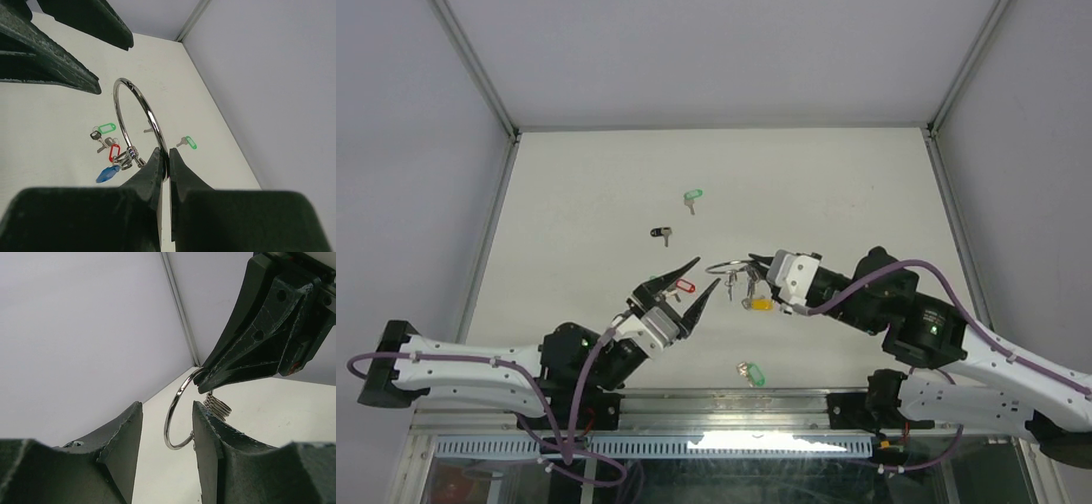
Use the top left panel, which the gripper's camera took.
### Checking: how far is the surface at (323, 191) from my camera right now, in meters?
0.591 meters

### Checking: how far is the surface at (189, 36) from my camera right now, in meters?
0.937 meters

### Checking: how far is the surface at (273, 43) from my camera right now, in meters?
0.656 meters

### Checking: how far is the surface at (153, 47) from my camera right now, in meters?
0.804 meters

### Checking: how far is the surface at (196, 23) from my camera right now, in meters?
0.897 meters

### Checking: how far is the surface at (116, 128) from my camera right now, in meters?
0.527 meters

